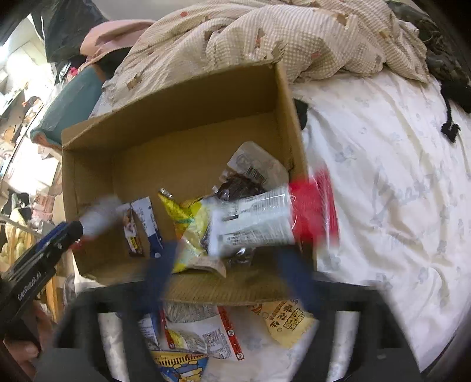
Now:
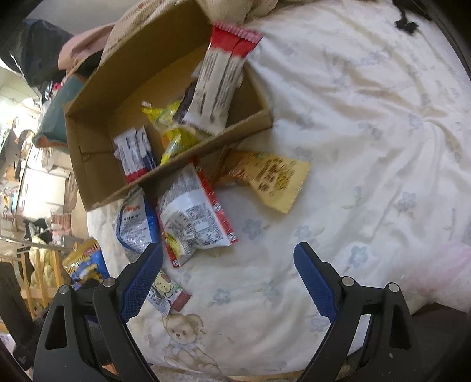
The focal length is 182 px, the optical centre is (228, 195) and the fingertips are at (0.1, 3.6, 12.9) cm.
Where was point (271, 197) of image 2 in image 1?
[278, 333]
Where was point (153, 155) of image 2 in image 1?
[161, 236]
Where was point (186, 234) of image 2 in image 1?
[197, 347]
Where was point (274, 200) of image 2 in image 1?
[280, 335]
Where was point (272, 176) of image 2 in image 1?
[285, 315]
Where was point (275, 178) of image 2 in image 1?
[286, 317]
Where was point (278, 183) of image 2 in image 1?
[288, 323]
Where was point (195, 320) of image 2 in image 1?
out of view
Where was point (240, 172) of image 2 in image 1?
[257, 307]
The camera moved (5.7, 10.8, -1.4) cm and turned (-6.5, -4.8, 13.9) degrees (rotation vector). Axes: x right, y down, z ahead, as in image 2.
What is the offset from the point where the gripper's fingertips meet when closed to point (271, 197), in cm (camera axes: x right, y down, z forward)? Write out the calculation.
In image 1: (278, 333)
Lens distortion: too large to triangulate
Estimated depth ≈ 16.7 cm
Right of the camera ≈ 4.1 cm
Down from the camera ≈ 0.2 cm
From the fingertips = (right, down, depth) − fingertips = (4.1, 0.2, 16.7) − (0.1, 3.6, 12.9) = (4.0, -3.4, 3.8) cm
Between the fingers? no
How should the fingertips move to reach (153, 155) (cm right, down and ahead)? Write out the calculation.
In image 1: (161, 236)
Lens distortion: too large to triangulate
Estimated depth ≈ 26.3 cm
Right of the camera ≈ -11.7 cm
Down from the camera ≈ -6.3 cm
From the fingertips = (right, down, depth) − fingertips = (-11.7, -6.3, 26.3) − (0.1, 3.6, 12.9) = (-11.8, -9.9, 13.4) cm
Between the fingers? no
